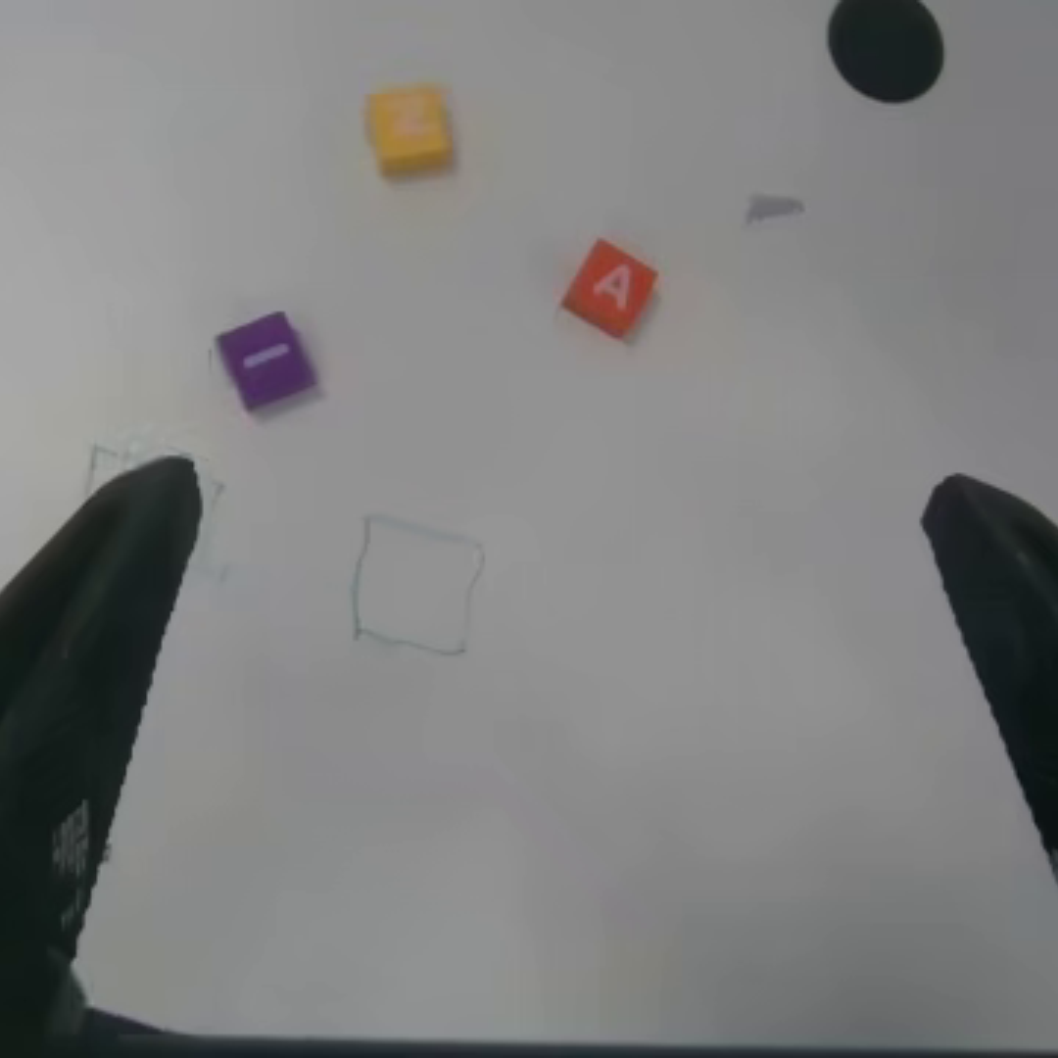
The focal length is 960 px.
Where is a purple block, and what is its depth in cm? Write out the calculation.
Pixel: (263, 351)
Opposite edges: (250, 325), (282, 398)
Span in the image = √((282 − 250)² + (398 − 325)²) = 80 px
True span ≈ 3.1 cm
Distance = focal length × true span ÷ span in the image = 960 × 3.1 ÷ 80 = 37.2 cm
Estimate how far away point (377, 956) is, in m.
0.376
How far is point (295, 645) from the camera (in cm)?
38.3
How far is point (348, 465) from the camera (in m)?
0.392
